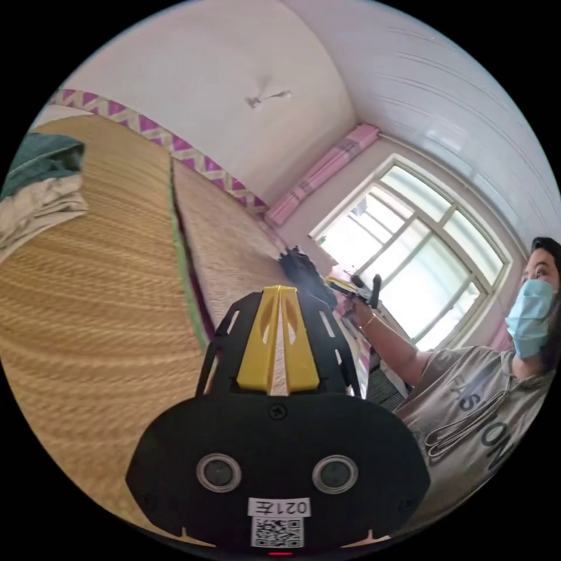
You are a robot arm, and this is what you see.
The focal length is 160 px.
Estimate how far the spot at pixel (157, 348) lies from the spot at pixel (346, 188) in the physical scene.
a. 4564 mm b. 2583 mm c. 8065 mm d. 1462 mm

b

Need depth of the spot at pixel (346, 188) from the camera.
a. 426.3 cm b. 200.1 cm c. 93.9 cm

b

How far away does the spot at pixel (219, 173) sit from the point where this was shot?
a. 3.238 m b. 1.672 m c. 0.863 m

b

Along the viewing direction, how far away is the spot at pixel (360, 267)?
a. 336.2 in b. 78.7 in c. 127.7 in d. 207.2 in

b

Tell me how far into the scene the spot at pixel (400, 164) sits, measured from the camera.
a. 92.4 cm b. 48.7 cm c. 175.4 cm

c

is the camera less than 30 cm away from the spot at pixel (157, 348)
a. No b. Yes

b

